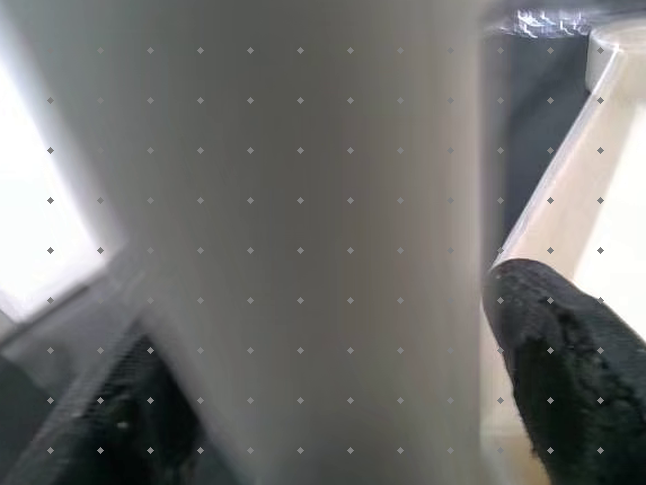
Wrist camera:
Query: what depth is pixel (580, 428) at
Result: Roughly 6.4 centimetres.
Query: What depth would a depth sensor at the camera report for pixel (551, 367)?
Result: I'd say 7.1 centimetres.
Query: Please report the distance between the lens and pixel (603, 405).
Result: Depth: 6.2 centimetres.
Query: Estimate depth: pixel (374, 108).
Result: 7.5 centimetres.
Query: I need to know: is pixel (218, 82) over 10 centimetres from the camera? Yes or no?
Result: No.
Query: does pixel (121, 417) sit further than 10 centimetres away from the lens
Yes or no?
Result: No.
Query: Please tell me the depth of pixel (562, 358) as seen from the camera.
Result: It's 7.1 centimetres away.
